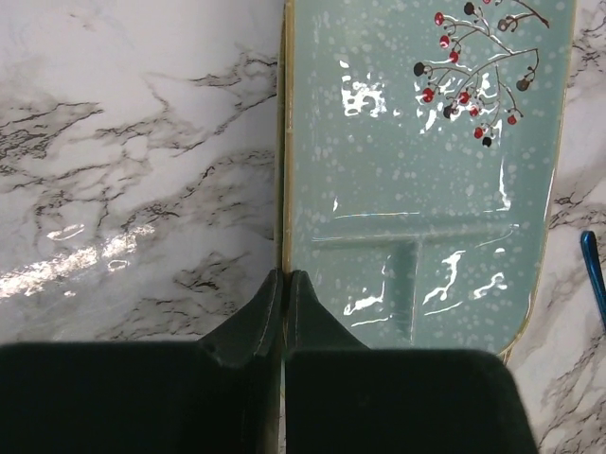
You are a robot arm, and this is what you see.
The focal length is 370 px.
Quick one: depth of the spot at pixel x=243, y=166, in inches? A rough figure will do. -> 7in.
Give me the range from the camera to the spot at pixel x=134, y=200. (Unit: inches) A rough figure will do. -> 6in.
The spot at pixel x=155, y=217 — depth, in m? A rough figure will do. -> 0.16m.
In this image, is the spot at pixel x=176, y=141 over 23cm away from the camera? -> No.
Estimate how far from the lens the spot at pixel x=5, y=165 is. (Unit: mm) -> 146mm.
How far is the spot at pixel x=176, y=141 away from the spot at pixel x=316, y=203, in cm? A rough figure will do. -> 7cm.
